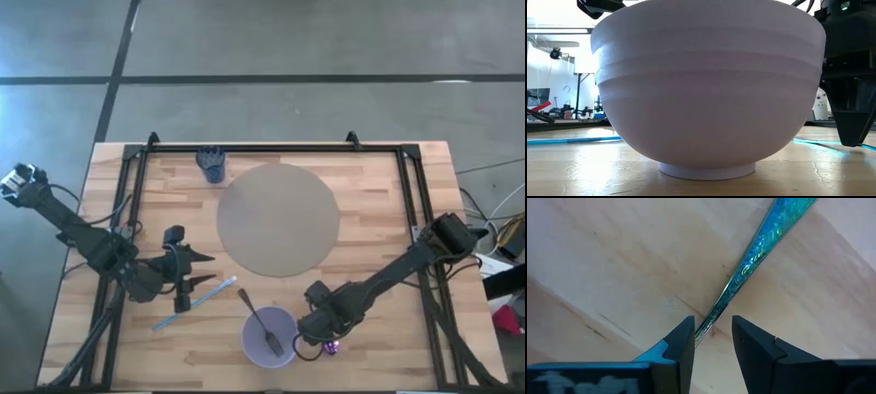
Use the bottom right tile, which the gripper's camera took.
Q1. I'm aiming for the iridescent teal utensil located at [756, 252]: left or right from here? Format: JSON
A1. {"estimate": "right"}

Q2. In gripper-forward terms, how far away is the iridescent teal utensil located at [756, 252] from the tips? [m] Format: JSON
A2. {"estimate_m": 0.006}

